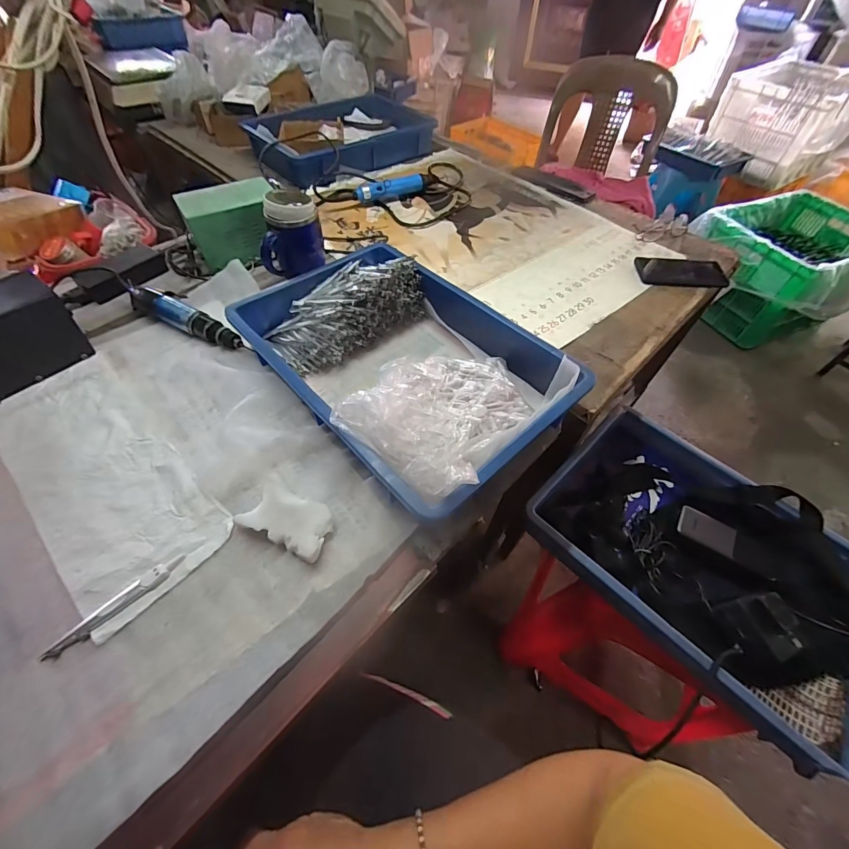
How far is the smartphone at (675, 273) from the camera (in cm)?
76.1
